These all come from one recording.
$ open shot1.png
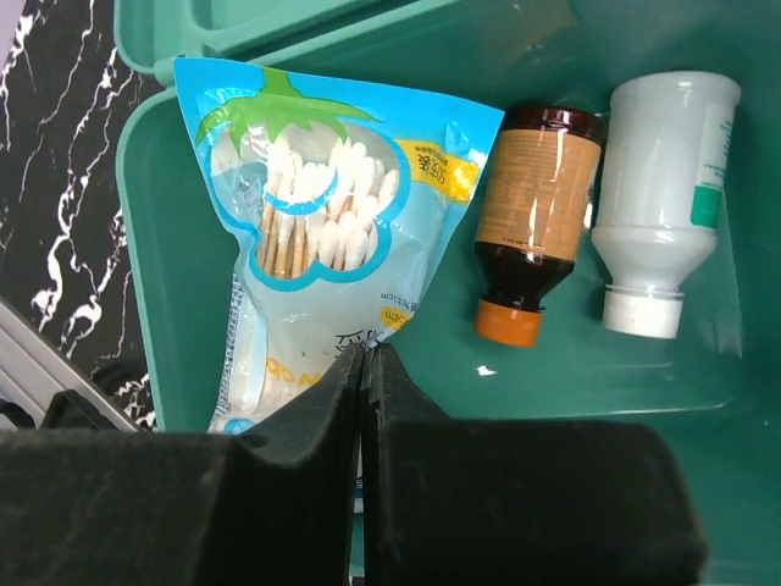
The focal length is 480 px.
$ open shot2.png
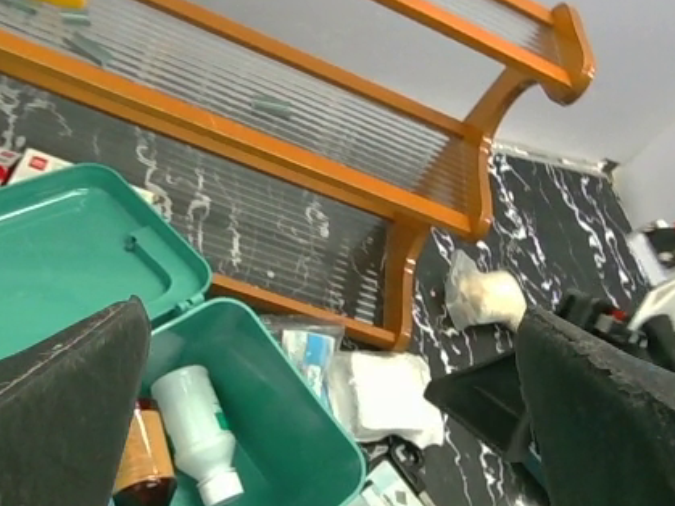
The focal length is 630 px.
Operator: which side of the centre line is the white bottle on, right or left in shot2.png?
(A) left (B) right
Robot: (A) left
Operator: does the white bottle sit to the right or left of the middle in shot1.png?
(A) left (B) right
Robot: (B) right
